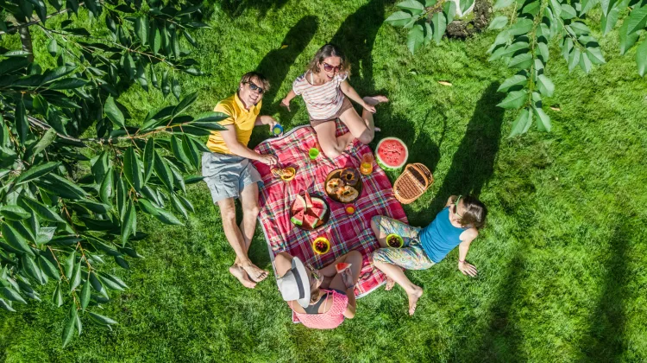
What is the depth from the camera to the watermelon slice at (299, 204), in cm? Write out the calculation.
Edges: (297, 194), (297, 213)
Physical span across the view ~ 24.1 cm
Apparent span = 213 - 194 = 19 px
Focal length ~ 430 px
Depth = focal length * physical span / apparent span = 430 * 24.1 / 19 = 545.4 cm
